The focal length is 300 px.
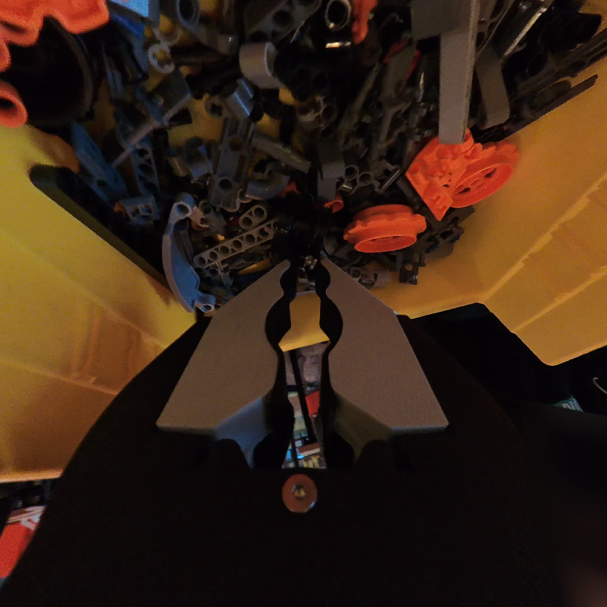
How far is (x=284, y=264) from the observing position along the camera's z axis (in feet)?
0.403

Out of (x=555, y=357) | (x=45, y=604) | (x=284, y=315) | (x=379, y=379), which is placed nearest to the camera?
(x=45, y=604)

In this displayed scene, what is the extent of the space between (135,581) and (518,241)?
192 mm

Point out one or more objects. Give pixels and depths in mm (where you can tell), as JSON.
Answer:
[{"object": "orange wheel hub", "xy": [383, 234], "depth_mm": 133}, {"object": "grey holed beam", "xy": [236, 245], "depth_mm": 154}, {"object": "curved grey panel", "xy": [181, 258], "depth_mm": 143}, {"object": "yellow bin", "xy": [51, 316], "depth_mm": 87}, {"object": "orange gear block", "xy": [459, 172]}]

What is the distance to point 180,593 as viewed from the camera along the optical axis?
4.3 cm

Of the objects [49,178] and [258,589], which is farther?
[49,178]

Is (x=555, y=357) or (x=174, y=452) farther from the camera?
(x=555, y=357)

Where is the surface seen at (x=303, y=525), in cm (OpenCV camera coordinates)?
(0.0, 3.5, 4.9)

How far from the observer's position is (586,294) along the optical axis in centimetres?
13.3

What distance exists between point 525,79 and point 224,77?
10.5 centimetres

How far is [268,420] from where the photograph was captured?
0.074 m

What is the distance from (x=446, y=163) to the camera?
0.110 meters

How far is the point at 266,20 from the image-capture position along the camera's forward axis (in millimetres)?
71

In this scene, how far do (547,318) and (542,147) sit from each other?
8.7 cm

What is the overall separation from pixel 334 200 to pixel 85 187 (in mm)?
92

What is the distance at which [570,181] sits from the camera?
0.120 meters

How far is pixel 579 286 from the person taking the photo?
134 millimetres

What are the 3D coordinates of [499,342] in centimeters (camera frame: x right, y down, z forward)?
(22.6, 4.4, 34.1)
